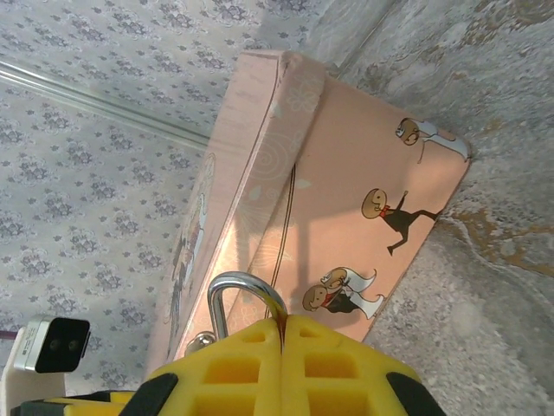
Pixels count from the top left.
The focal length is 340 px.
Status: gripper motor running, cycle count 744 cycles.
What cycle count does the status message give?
744 cycles
Could you estimate how far the spot at (511, 286) is from the camera? A rough figure will do.
Depth: 4 inches.
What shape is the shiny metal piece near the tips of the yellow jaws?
It is a curved U shape, like a hook or loop.
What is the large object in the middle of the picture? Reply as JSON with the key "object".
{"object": "pink box with cartoon figures"}
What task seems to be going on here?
The gripper seems to be handling a metal loop next to a pink box with cartoon figures on it.
Does the camera see the spot at (104, 173) at a greater distance than the spot at (363, 165)? True or false?
True
